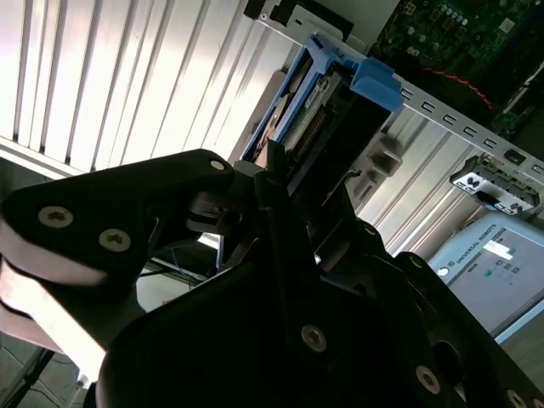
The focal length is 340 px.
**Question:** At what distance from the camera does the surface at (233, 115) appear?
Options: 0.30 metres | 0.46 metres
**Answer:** 0.46 metres

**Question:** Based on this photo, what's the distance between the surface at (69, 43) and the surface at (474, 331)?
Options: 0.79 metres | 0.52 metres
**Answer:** 0.52 metres

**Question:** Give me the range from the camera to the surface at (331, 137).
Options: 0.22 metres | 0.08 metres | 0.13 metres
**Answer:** 0.13 metres

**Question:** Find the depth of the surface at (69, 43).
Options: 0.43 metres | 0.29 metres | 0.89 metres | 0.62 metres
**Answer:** 0.43 metres

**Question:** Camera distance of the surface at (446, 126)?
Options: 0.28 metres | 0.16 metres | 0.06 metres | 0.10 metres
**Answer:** 0.28 metres

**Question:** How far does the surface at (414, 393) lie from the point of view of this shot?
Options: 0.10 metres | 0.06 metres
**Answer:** 0.06 metres

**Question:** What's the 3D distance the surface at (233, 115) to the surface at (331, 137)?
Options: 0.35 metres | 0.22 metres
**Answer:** 0.35 metres

